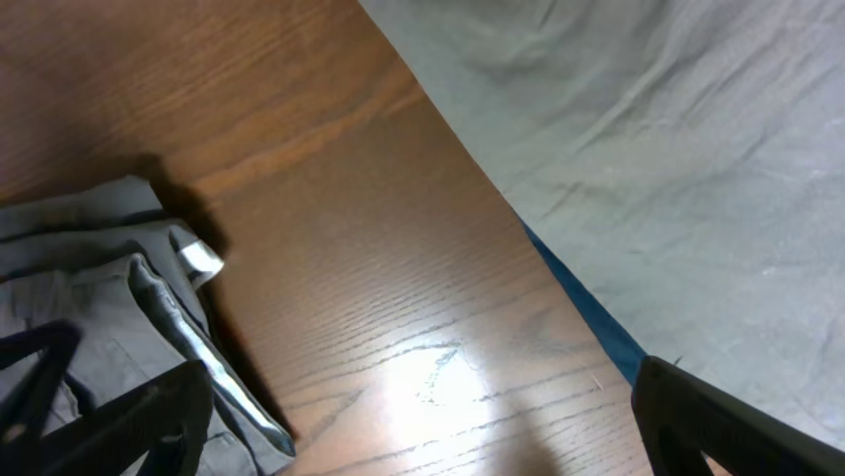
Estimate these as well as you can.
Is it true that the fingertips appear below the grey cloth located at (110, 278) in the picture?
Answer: Yes
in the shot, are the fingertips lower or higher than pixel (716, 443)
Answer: Higher
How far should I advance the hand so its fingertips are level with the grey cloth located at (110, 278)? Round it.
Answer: 8 inches
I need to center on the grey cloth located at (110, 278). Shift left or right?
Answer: Left
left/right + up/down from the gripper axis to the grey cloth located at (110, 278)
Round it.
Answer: Left by 9 inches, down by 3 inches
